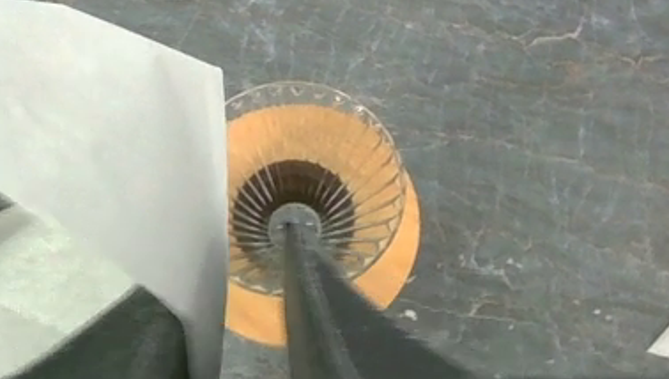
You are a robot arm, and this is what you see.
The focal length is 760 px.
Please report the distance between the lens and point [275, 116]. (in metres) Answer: approx. 0.386m
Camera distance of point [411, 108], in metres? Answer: approx. 0.551m
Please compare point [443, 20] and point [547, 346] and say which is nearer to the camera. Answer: point [547, 346]
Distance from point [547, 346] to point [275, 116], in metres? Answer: approx. 0.240m
